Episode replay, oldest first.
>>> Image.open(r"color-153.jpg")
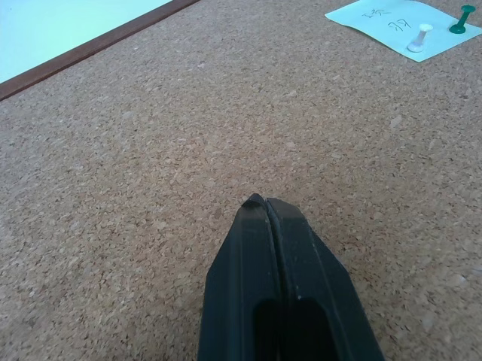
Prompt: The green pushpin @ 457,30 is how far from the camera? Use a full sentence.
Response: Judging by eye, the green pushpin @ 457,30 is 16.3 centimetres from the camera.

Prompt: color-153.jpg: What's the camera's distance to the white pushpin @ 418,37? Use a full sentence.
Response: Measured from the camera, the white pushpin @ 418,37 is 15.5 centimetres away.

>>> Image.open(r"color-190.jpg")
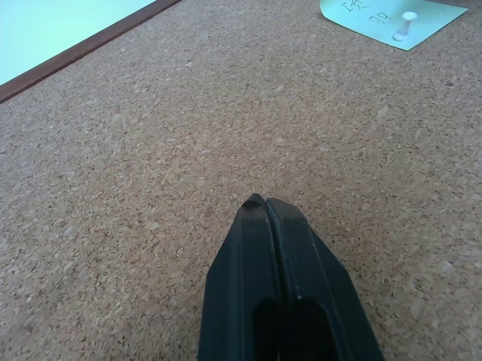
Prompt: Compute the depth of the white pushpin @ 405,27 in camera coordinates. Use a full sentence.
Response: The distance between the lens and the white pushpin @ 405,27 is 15.5 centimetres.

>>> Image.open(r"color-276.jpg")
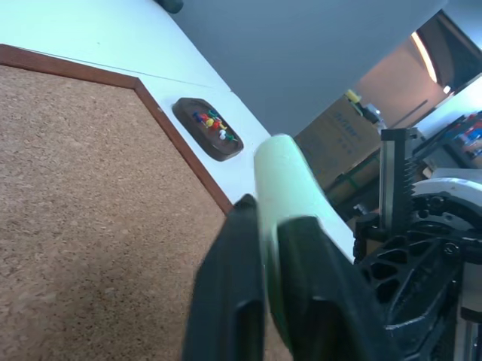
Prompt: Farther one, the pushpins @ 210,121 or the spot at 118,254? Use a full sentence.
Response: Between the pushpins @ 210,121 and the spot at 118,254, the one lying at greater depth is the pushpins @ 210,121.

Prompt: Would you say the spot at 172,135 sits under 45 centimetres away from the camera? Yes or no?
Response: Yes

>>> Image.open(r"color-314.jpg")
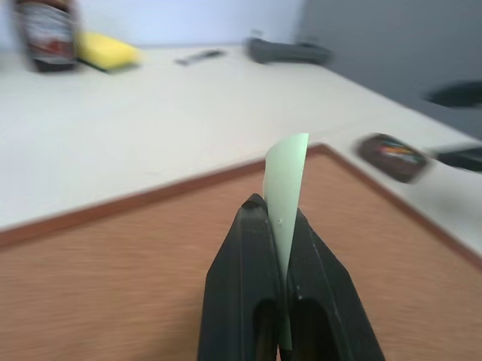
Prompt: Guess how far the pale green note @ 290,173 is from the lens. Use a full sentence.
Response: The camera is separated from the pale green note @ 290,173 by 7.8 centimetres.

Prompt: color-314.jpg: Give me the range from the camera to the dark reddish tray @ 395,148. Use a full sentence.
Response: Along the camera's viewing axis, the dark reddish tray @ 395,148 is 42.7 centimetres out.

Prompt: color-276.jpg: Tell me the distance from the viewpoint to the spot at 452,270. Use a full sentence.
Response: The spot at 452,270 sits 10.5 centimetres from the camera.

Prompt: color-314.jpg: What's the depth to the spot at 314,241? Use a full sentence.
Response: The picture puts the spot at 314,241 at a depth of 6.9 centimetres.

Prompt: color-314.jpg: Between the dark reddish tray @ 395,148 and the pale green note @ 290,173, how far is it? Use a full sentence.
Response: The straight-line distance between the pale green note @ 290,173 and the dark reddish tray @ 395,148 is 41.0 centimetres.

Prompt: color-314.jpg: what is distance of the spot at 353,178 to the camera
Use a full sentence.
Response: Along the camera's viewing axis, the spot at 353,178 is 35.5 centimetres out.

